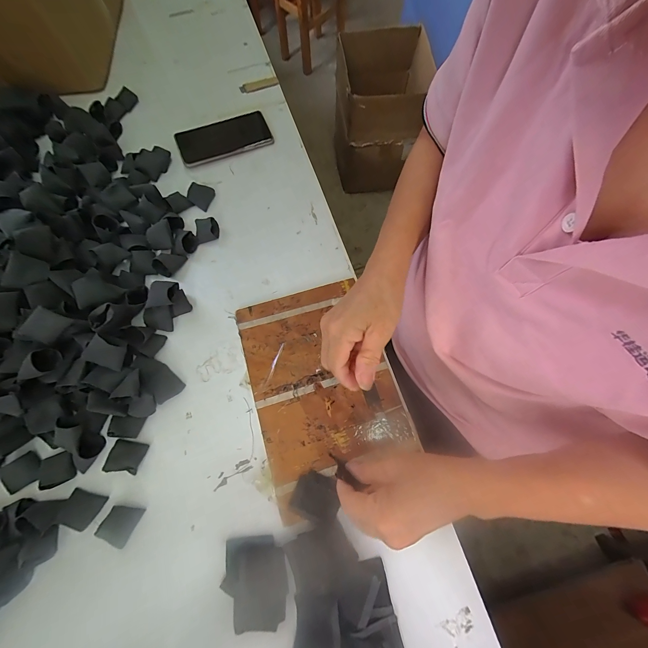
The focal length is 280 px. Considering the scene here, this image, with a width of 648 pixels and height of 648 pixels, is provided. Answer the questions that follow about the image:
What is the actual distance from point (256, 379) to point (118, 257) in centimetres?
27.6

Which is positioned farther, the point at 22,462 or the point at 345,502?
the point at 22,462

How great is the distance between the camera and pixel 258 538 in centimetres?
32.2

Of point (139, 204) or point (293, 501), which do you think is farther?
point (139, 204)

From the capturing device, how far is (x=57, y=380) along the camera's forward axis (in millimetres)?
336

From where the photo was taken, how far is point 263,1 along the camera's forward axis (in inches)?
58.11

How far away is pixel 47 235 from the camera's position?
0.368 meters

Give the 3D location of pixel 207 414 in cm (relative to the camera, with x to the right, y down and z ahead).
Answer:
(-15.2, 11.8, 37.1)

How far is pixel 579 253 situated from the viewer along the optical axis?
166 millimetres

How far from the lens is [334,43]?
1.760 meters

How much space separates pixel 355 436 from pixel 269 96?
0.630 m

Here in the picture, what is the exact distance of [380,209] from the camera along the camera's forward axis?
4.343 ft

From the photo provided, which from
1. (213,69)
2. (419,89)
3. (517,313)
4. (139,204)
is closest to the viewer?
(517,313)

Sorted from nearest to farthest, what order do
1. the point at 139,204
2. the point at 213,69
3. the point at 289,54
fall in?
the point at 139,204 < the point at 213,69 < the point at 289,54

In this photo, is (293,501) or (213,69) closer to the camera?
(293,501)

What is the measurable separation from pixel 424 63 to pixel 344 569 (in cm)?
166.6

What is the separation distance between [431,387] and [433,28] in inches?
59.08

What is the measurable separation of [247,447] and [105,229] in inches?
14.52

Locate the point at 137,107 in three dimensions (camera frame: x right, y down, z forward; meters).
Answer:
(-0.358, -0.415, 0.544)

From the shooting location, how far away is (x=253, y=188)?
0.496 meters

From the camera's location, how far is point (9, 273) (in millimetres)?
336

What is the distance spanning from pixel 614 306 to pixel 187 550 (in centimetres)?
45.5

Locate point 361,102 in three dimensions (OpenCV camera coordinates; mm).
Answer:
(138, -809, 1037)
